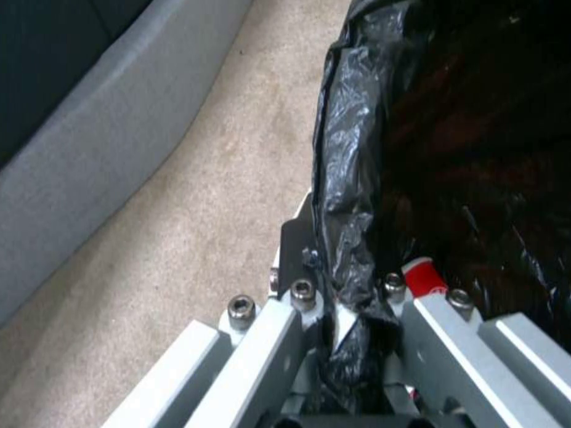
**Question:** Range to point x=99, y=321? Answer in a sentence.
**Answer:** It's about 47.4 centimeters away.

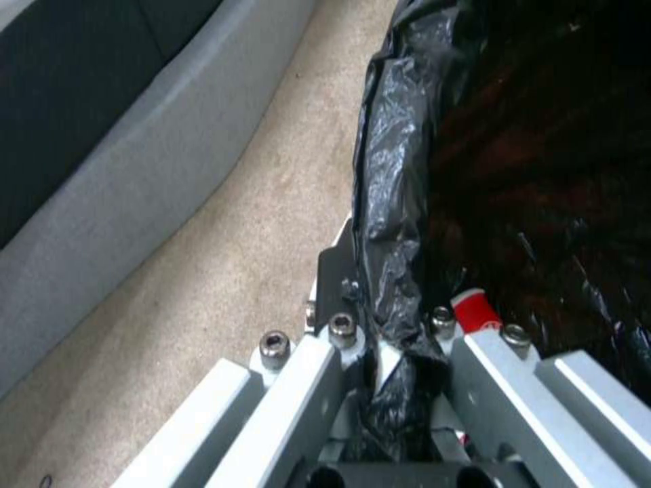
**Question:** Range to point x=78, y=230? Answer in a sentence.
**Answer:** It's about 44.4 centimeters away.

